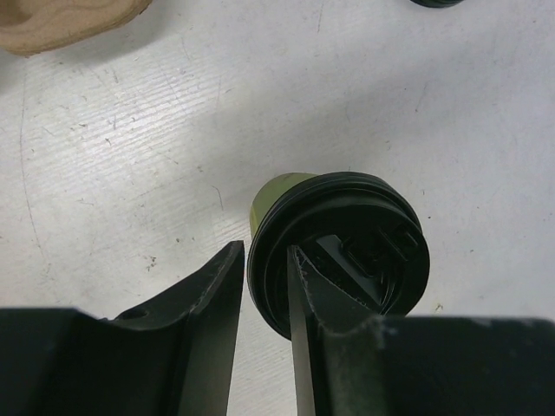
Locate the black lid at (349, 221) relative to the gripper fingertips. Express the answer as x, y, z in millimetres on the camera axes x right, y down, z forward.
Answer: (37, -13, -3)
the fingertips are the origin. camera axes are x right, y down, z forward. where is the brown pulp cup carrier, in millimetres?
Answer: (-109, -105, 10)
